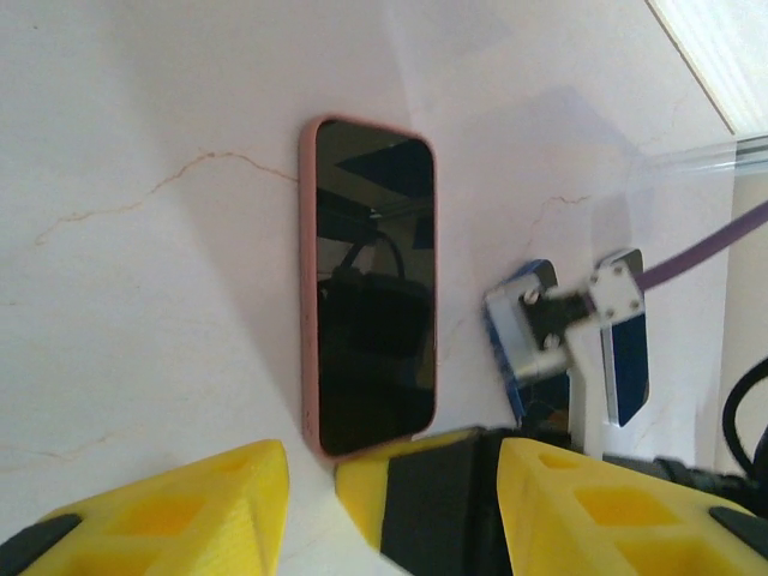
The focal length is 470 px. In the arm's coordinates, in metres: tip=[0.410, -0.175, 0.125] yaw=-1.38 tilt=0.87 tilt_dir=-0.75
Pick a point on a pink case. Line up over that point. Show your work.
Pink case: pixel (307, 171)
Spot straight below the gripper: (192, 390)
Error right in the picture ~ 0.044 m
Error up in the picture ~ 0.085 m
Picture right, in the arm's axes = (cos(yaw), sin(yaw)) = (cos(-1.38), sin(-1.38)) = (0.190, -0.982)
Picture up, in the arm's axes = (-sin(yaw), cos(yaw)) = (0.982, 0.190)
Move = error right * picture right + error up * picture up = 0.044 * (0.190, -0.982) + 0.085 * (0.982, 0.190) = (0.092, -0.027) m
Goal = tip + move = (0.410, -0.175) + (0.092, -0.027) = (0.502, -0.202) m
Length of the move = sqrt(0.092**2 + (-0.027)**2) = 0.096 m
Lined up before the move (within 0.02 m)? 0.096 >= 0.02, so no
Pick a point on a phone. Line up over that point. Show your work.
Phone: pixel (366, 173)
Spot straight below the gripper: (192, 390)
Error right in the picture ~ 0.072 m
Error up in the picture ~ 0.088 m
Picture right, in the arm's axes = (cos(yaw), sin(yaw)) = (cos(-1.38), sin(-1.38)) = (0.190, -0.982)
Picture up, in the arm's axes = (-sin(yaw), cos(yaw)) = (0.982, 0.190)
Move = error right * picture right + error up * picture up = 0.072 * (0.190, -0.982) + 0.088 * (0.982, 0.190) = (0.100, -0.054) m
Goal = tip + move = (0.410, -0.175) + (0.100, -0.054) = (0.510, -0.229) m
Length of the move = sqrt(0.100**2 + (-0.054)**2) = 0.114 m
Lined up before the move (within 0.02 m)? 0.114 >= 0.02, so no
